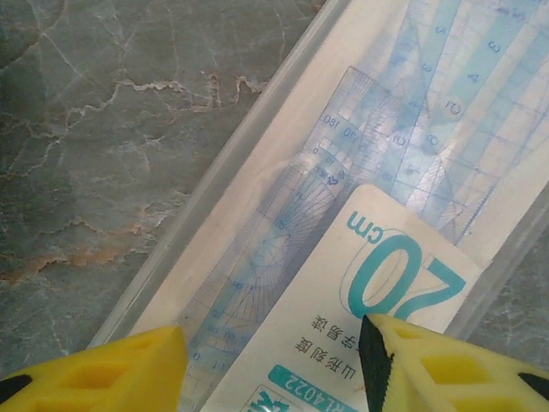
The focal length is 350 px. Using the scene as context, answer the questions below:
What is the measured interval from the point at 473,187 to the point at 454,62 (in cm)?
3.5

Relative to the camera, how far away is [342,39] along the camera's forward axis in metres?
0.10

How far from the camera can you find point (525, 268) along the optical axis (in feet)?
0.32

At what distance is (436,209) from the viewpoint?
9.6 cm

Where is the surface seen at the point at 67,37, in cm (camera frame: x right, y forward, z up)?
(-5.5, 9.1, 4.5)

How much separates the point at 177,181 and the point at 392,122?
0.06 metres

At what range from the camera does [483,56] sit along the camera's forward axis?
97mm

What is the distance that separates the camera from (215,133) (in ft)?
0.30

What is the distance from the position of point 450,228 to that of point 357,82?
4.7 centimetres

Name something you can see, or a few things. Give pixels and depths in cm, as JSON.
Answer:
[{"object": "ruler case", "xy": [280, 215], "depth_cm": 9.3}]

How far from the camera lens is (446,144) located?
3.79 inches

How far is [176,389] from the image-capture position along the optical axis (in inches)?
3.34

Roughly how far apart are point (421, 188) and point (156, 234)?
7.2cm

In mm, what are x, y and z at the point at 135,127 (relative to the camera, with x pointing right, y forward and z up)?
(-37, 92, 21)

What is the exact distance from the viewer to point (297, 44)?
94 mm
